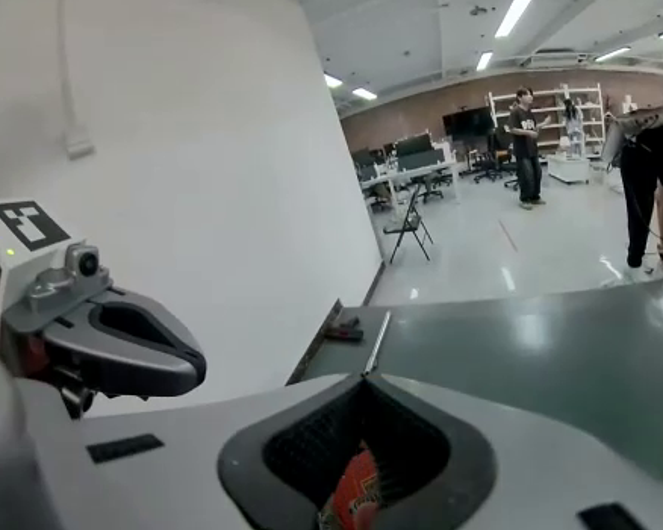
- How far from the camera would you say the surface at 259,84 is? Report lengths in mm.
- around 1138 mm
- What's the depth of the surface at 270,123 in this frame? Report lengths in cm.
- around 121.6 cm
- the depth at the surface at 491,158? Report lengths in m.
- around 4.136 m
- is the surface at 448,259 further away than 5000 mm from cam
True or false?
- false
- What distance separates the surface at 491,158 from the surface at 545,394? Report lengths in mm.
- around 5409 mm
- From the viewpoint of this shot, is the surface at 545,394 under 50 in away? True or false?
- true
